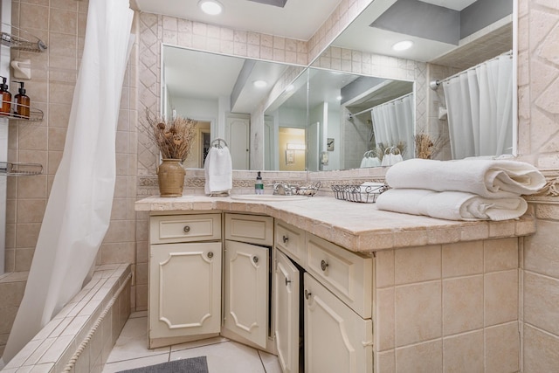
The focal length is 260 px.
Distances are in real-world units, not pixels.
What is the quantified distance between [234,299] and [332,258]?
902 millimetres

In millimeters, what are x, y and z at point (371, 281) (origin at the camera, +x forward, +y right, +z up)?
(581, 206, -213)

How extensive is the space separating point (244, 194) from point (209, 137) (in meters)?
0.51

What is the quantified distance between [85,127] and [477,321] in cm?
153

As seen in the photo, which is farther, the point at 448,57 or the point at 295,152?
the point at 295,152

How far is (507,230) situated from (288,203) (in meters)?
0.83

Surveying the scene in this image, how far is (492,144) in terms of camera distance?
87 centimetres

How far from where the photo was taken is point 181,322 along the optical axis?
1402 millimetres

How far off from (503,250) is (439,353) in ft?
1.11

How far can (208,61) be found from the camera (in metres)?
1.97

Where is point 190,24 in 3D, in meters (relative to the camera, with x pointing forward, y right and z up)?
(1.93, -0.66, 1.21)

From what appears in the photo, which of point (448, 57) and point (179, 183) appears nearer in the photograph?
point (448, 57)

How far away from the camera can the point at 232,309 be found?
1425mm

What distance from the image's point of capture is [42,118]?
1.66m

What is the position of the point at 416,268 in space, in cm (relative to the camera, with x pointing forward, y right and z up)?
(61, 32, -19)

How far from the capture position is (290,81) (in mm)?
2182

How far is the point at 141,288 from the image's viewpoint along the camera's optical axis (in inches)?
71.8

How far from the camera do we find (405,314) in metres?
0.60

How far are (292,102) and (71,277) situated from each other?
1.81m

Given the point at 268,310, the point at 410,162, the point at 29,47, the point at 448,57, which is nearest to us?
the point at 410,162

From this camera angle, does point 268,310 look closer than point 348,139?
Yes

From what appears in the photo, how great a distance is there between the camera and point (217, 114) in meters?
1.98

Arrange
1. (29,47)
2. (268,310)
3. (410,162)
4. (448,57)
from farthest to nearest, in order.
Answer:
(29,47) → (268,310) → (448,57) → (410,162)
